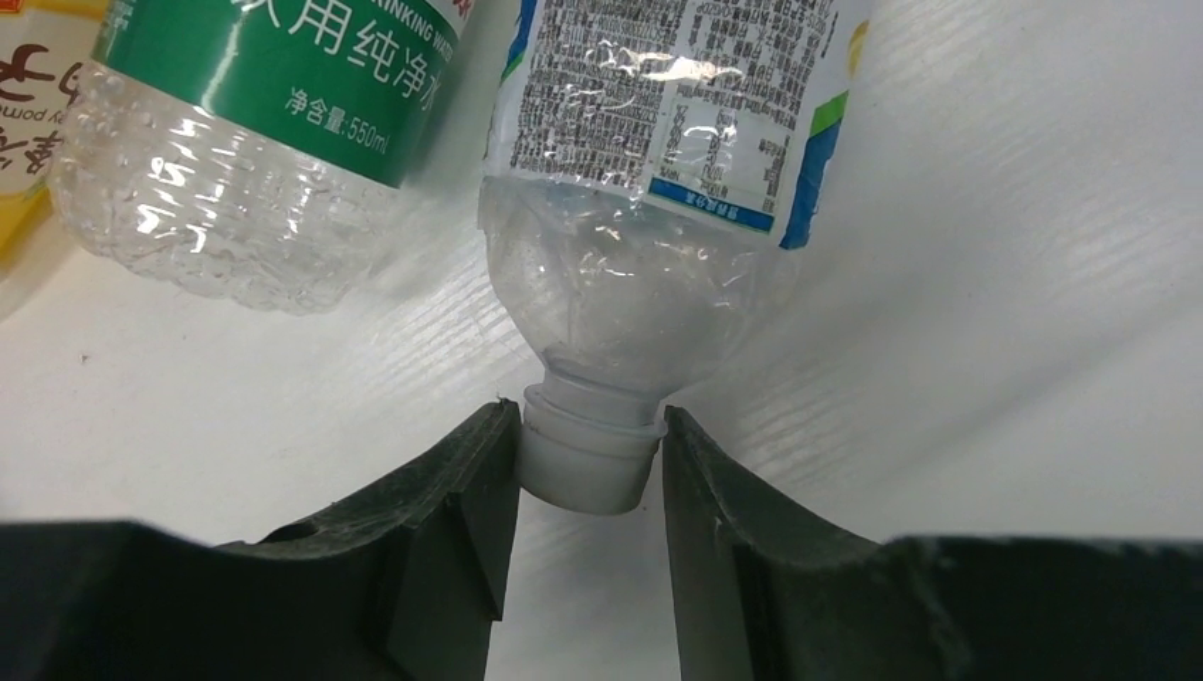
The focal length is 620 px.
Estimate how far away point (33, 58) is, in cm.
13.8
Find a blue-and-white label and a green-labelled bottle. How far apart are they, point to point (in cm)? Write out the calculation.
Blue-and-white label: pixel (667, 114), depth ≈ 9.8 cm
Green-labelled bottle: pixel (270, 85), depth ≈ 11.1 cm
Gap in the image plane ≈ 7.2 cm
Depth gap = 11.1 − 9.8 = 1.3 cm
Straight-line distance = √(gap in the image plane² + depth gap²) = √(7.2² + 1.3²) = 7.3 cm
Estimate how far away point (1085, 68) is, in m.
0.151
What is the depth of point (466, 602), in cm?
9.2
